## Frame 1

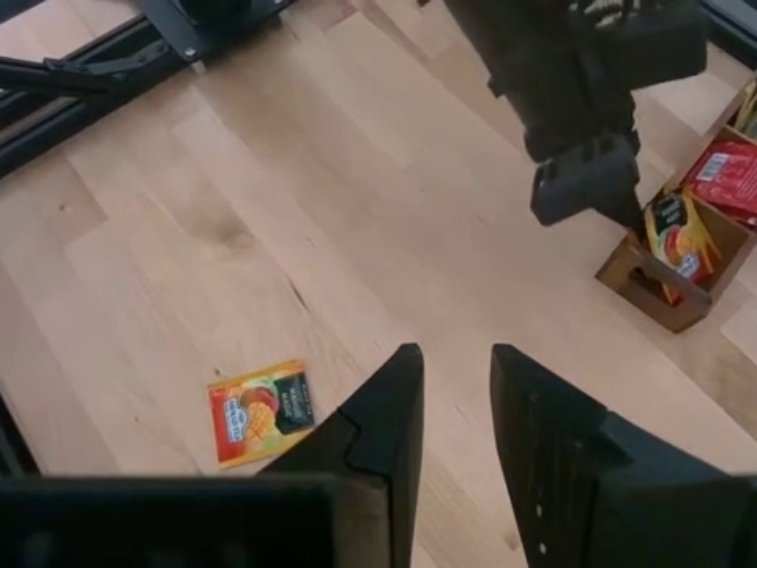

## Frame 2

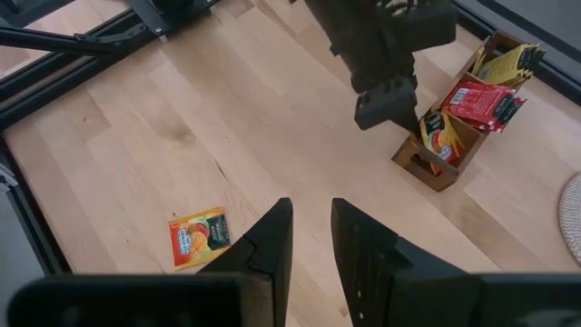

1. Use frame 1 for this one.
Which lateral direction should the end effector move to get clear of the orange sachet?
Right.
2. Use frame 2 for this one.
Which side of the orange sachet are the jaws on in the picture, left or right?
Right.
